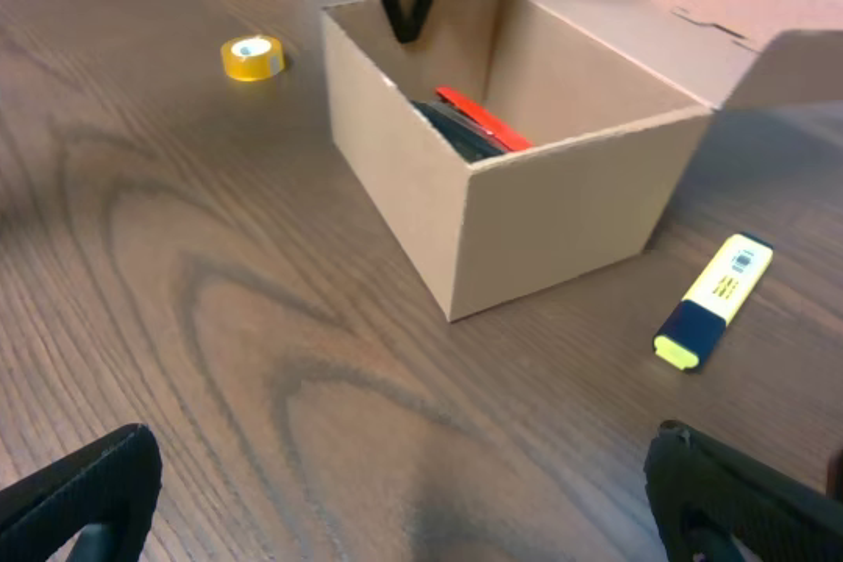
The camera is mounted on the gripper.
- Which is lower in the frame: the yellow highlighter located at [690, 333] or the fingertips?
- The fingertips
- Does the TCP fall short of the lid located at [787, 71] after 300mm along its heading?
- No
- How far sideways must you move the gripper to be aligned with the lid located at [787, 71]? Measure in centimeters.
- 19.6cm to the right
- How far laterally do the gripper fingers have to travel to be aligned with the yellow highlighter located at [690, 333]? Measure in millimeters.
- 148mm to the right
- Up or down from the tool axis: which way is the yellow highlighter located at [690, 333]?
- Down
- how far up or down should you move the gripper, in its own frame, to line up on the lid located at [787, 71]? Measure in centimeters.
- 6.2cm up
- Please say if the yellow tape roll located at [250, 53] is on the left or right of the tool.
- Left
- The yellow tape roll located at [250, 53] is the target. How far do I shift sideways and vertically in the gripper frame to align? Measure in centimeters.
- 13.3cm to the left; 6.7cm up
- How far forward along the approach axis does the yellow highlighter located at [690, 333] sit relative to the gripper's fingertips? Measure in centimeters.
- ~14.9cm
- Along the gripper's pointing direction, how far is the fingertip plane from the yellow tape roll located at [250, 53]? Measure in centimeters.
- ~42.0cm
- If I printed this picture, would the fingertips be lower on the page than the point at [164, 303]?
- Yes
